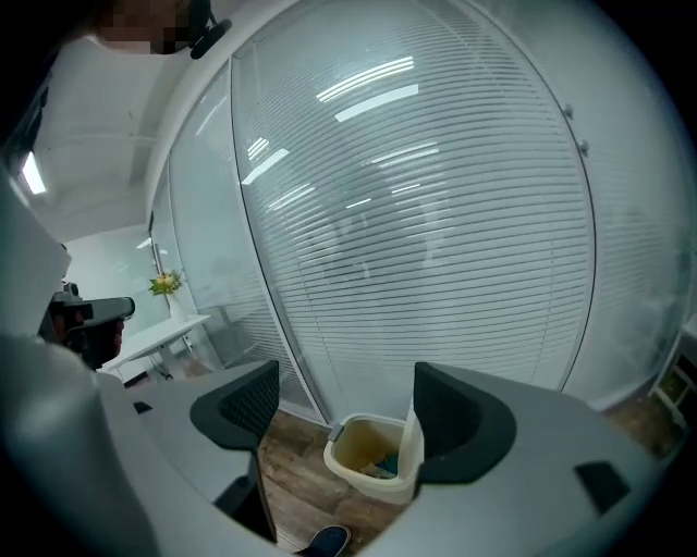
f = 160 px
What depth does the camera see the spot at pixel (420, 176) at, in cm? Looks like 32.1 cm.
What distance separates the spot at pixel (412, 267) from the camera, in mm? It's roughly 393 mm from the lens.
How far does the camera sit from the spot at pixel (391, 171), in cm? Estimated at 34.3 cm.
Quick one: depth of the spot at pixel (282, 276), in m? Depth: 0.591 m.
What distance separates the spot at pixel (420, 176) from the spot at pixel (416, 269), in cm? ~22.0 cm
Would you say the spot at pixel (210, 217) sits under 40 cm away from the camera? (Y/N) N.
